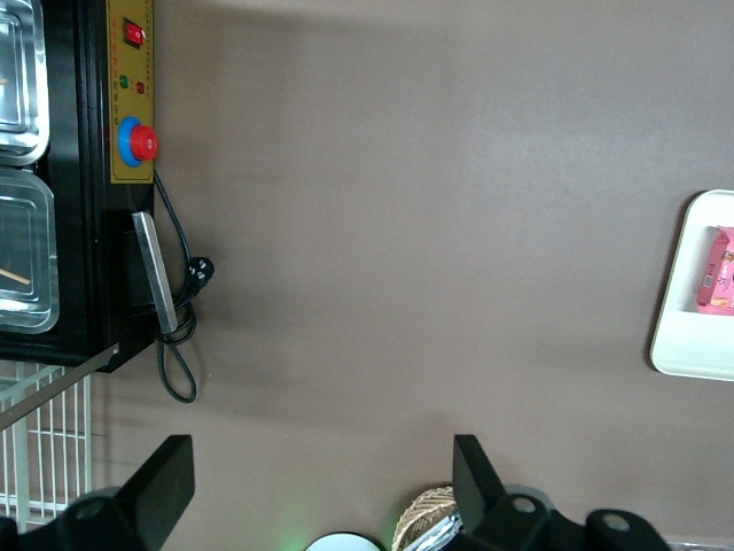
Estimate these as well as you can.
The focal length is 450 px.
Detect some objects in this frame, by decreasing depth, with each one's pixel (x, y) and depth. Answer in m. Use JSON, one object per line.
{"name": "white wire basket", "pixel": [47, 451], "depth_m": 0.703}
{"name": "wicker basket", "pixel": [434, 505], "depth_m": 0.652}
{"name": "white tray", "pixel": [686, 342], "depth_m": 0.614}
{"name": "clear plastic container", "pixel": [29, 281], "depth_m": 0.488}

